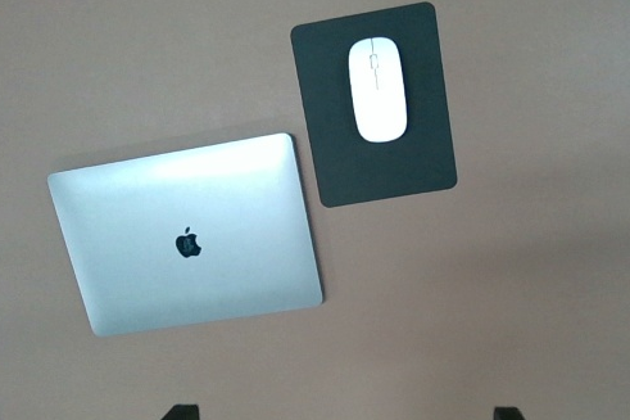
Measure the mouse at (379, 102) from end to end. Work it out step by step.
Physical span ≈ 11.3 cm
Edge pixels: (371, 37), (384, 142)
Span in the image = √((384 − 371)² + (142 − 37)²) = 106 px
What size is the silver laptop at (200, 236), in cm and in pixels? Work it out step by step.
Physical span ≈ 30.6 cm
Edge pixels: (71, 259), (307, 217)
Span in the image = √((307 − 71)² + (259 − 217)²) = 240 px
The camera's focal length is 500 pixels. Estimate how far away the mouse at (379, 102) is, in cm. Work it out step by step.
Depth = focal length × physical span ÷ span in the image = 500 × 11.3 ÷ 106 = 53.3 cm
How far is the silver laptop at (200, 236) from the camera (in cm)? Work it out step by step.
Depth = focal length × physical span ÷ span in the image = 500 × 30.6 ÷ 240 = 63.8 cm
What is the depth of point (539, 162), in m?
0.581
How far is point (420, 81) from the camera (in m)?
0.565
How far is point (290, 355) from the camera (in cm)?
64.4
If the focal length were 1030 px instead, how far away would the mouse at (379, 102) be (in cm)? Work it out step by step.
Depth = focal length × physical span ÷ span in the image = 1030 × 11.3 ÷ 106 = 109.8 cm
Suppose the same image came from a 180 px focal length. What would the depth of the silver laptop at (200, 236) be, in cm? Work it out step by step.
Depth = focal length × physical span ÷ span in the image = 180 × 30.6 ÷ 240 = 22.9 cm
